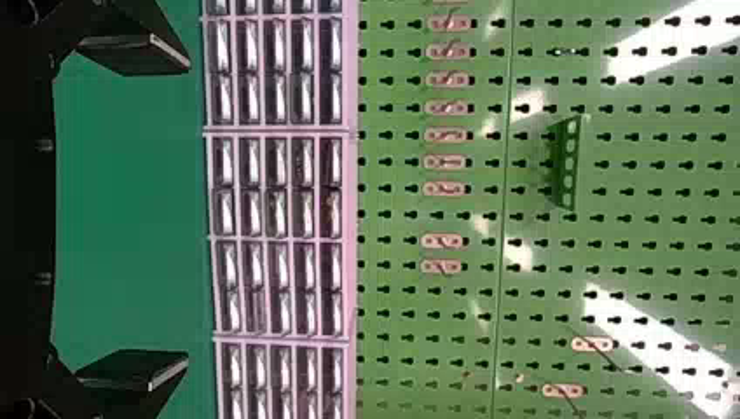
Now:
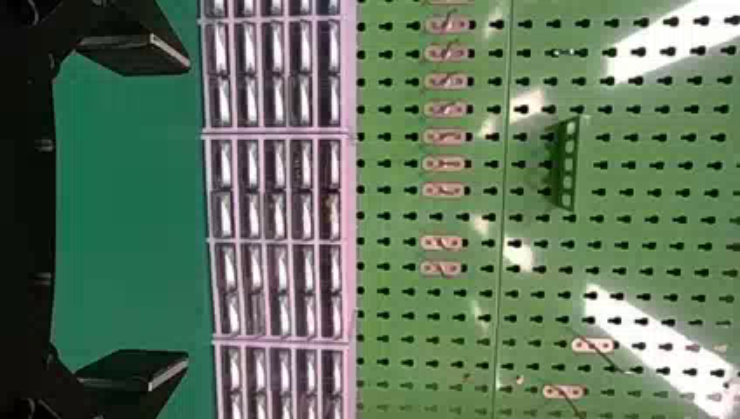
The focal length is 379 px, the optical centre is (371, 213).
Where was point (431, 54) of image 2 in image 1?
[433, 53]
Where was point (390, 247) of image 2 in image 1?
[390, 245]
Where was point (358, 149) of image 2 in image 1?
[359, 147]
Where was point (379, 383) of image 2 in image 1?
[379, 381]
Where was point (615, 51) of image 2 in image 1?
[616, 51]
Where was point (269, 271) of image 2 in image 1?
[270, 269]
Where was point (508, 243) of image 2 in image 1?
[509, 242]
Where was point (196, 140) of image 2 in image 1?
[197, 138]
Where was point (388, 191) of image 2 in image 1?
[389, 189]
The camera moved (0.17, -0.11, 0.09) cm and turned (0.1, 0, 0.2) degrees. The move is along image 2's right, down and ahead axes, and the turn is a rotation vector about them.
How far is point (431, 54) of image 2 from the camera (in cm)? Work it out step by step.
Same point in image 1: (433, 53)
Lens distortion: small
With the camera's turn undone = (433, 53) rotated by (-0.1, 0, -0.2) degrees = (432, 54)
Disparity in x = 432 - 431 = 1 px, too small to triangulate
Estimated depth ≈ 68.3 cm
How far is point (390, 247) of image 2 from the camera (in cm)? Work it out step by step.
Same point in image 1: (390, 245)
Lens distortion: small
With the camera's turn undone = (390, 245) rotated by (-0.1, 0, -0.2) degrees = (390, 246)
Disparity in y = 246 - 247 = -1 px, too small to triangulate
Estimated depth ≈ 73.0 cm
